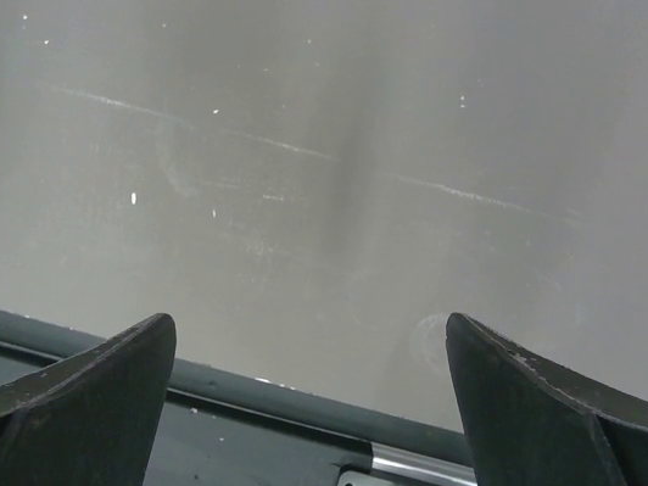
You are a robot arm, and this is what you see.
Between the surface at (99, 211) and the surface at (497, 387), the one lying at greater depth is the surface at (99, 211).
The distance of the surface at (65, 5) from the surface at (73, 443) is about 34.4 cm.
The distance from the camera to the surface at (623, 268) is 33.6 cm.
The distance from the camera to the surface at (336, 119) comes out to 33.2 cm.
